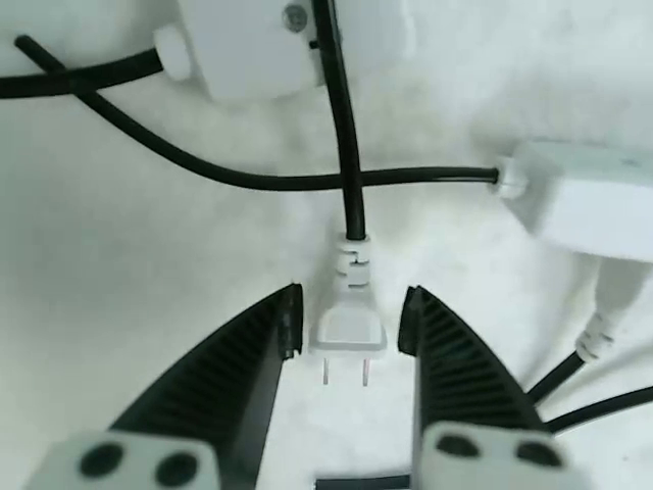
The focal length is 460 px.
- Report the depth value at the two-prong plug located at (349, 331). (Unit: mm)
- Around 128 millimeters.
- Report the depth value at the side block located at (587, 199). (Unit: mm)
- Around 105 millimeters.
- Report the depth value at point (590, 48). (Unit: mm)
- Around 119 millimeters.
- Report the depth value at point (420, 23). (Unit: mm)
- Around 117 millimeters.
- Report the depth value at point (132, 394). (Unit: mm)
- Around 160 millimeters.
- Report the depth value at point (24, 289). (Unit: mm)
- Around 145 millimeters.
